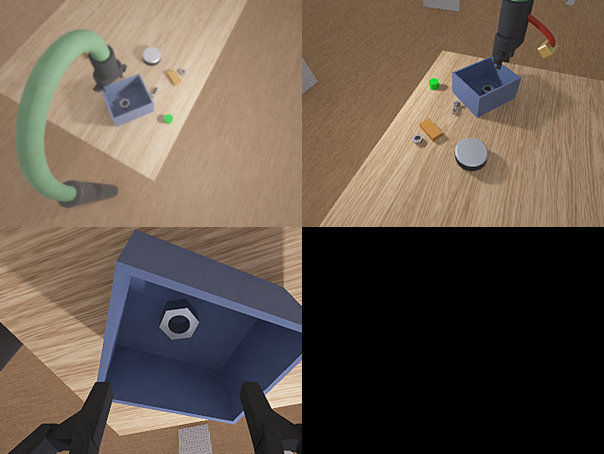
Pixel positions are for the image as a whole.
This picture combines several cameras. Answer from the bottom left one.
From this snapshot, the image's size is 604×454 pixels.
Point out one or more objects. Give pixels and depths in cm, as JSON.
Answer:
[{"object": "nut", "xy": [181, 327], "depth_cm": 24.1}, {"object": "bin", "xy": [216, 342], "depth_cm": 26.2}]

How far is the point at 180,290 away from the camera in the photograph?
0.134 m

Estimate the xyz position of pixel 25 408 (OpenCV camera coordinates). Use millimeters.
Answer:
(-1032, 574, 1843)

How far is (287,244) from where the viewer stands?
7.34 inches

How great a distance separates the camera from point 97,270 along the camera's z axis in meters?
0.222

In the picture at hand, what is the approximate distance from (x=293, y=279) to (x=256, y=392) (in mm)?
173

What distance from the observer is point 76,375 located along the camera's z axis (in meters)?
0.326

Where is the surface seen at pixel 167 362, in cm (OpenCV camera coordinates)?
(2.5, 3.0, 27.7)

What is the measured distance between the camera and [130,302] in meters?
0.238

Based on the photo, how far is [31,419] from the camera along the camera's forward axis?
1.957 meters

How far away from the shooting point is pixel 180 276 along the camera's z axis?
0.141 metres

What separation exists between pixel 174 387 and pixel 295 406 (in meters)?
1.902

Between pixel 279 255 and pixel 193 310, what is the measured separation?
9.9cm

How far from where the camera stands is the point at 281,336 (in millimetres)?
187
